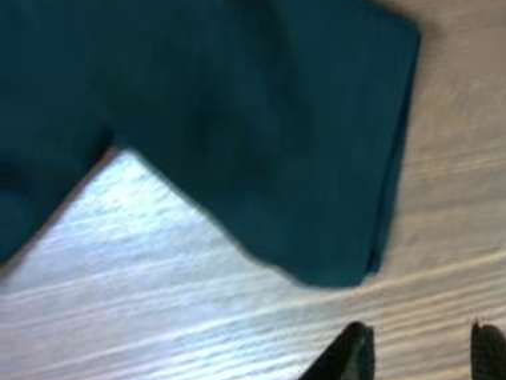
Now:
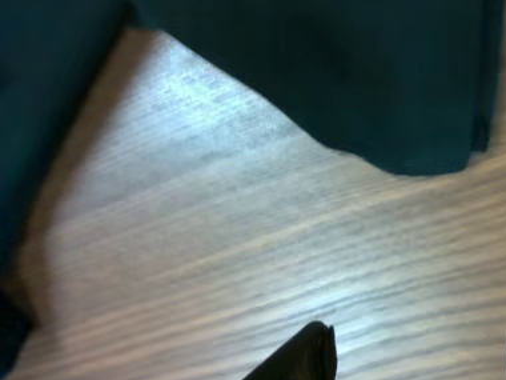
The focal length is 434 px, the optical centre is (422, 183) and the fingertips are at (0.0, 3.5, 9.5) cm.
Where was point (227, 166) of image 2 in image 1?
[155, 267]
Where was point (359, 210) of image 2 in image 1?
[268, 313]
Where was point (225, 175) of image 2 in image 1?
[152, 275]
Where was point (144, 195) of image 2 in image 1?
[63, 286]
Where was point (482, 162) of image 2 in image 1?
[373, 283]
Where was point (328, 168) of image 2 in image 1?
[248, 277]
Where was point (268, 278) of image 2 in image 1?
[176, 369]
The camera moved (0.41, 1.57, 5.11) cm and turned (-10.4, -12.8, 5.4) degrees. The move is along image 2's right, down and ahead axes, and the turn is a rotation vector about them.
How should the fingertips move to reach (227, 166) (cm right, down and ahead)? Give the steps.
Match in image 1: (155, 267)
Lens distortion: small
Corrected for the turn = (155, 267) rotated by (10.4, 12.8, -5.4) degrees = (282, 200)
Shift in x = 282 - 227 = 55 px
Pixels from centre = 282 - 422 = -140 px
Depth = (focal length * move right - pixels from centre * move ahead) / shift = (434 * 0.41 - (-140) * 5.11) / 55 = (177.94 - (-715.4)) / 55 = 893.34 / 55 = 16.2 cm
Right of the camera = (x - centre x) * depth / focal length = (227 - 422) * 16.2 / 434 = -7.3 cm
Down from the camera = (y - centre y) * depth / focal length = (166 - 183) * 16.2 / 434 = -0.6 cm
From the fingertips = (right, down, depth) - fingertips = (-7.3, -0.6, 16.2) - (0.0, 3.5, 9.5) = (-7.3, -4.1, 6.7) cm
Between the fingers? no
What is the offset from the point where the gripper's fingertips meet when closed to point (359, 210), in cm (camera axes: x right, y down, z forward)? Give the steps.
Match in image 1: (268, 313)
Lens distortion: small
Corrected for the turn = (268, 313) rotated by (10.4, 12.8, -5.4) degrees = (383, 235)
Shift in y = 235 - 210 = 25 px
Pixels from centre = 235 - 183 = 52 px
Depth = (focal length * move down - pixels from centre * move ahead) / shift = (434 * 1.57 - 52 * 5.11) / 25 = (681.38 - 265.72) / 25 = 415.66 / 25 = 16.6 cm
Right of the camera = (x - centre x) * depth / focal length = (359 - 422) * 16.6 / 434 = -2.4 cm
Down from the camera = (y - centre y) * depth / focal length = (210 - 183) * 16.6 / 434 = 1.0 cm
From the fingertips = (right, down, depth) - fingertips = (-2.4, 1.0, 16.6) - (0.0, 3.5, 9.5) = (-2.4, -2.5, 7.1) cm
Between the fingers? no
